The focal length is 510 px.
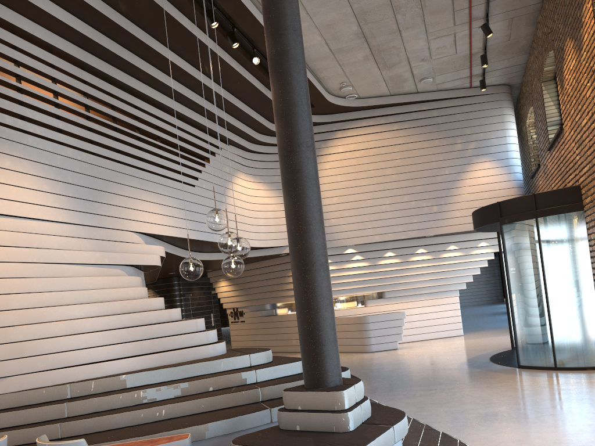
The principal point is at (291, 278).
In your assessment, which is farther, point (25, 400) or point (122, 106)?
point (122, 106)

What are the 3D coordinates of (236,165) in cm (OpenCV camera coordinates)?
(-129, -263, 1194)

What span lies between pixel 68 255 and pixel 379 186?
26.8 ft

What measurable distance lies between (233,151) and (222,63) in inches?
120

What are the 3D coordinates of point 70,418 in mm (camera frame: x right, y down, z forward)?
(-2408, 1527, 5584)

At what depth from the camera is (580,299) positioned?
771cm

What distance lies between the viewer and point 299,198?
193 inches

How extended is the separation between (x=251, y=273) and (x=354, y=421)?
1100 cm

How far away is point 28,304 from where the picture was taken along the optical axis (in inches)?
231

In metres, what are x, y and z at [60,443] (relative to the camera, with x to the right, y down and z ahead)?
(-1.64, 1.17, 3.63)

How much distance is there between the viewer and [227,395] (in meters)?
6.03

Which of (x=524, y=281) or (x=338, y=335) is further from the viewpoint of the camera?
(x=338, y=335)

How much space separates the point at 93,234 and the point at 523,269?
6593 millimetres

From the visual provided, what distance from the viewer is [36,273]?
6103 millimetres

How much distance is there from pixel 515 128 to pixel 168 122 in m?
8.41

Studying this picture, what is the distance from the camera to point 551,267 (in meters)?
7.92

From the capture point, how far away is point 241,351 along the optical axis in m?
7.25

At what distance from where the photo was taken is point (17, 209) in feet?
19.5

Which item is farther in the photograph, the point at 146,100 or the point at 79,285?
the point at 146,100

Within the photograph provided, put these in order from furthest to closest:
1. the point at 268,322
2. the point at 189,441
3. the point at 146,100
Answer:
1. the point at 268,322
2. the point at 146,100
3. the point at 189,441

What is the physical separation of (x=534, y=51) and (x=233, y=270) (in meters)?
9.43

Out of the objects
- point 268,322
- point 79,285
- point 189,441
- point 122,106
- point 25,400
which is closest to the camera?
point 189,441

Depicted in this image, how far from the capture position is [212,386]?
6.26 metres
